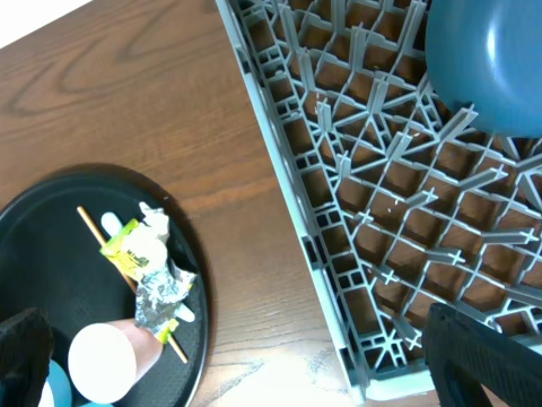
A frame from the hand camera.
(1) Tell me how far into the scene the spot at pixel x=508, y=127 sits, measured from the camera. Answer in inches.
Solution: Estimated at 12.6 inches.
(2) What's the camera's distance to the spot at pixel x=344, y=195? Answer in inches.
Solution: About 15.8 inches.
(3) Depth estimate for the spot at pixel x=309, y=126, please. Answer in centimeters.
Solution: Approximately 41.0 centimeters.
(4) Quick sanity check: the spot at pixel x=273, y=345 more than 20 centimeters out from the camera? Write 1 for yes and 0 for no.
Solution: 1
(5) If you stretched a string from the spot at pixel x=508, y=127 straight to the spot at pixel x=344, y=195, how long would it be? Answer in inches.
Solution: ~6.0 inches
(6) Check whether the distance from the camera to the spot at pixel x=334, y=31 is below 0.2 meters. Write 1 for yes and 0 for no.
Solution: 0
